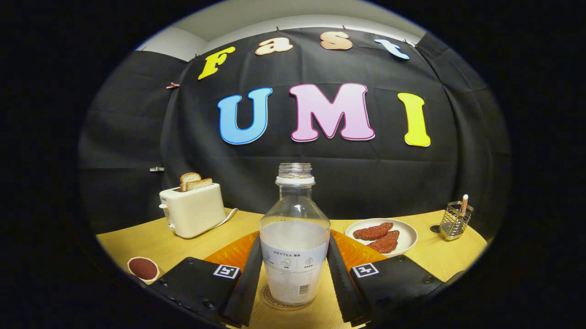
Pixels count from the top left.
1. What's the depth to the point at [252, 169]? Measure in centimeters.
65.9
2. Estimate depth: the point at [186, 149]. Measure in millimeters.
760
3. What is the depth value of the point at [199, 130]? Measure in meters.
0.719
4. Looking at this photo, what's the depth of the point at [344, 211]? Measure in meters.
0.587
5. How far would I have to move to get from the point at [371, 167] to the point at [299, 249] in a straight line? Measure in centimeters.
54.1
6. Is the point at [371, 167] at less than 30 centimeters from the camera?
no
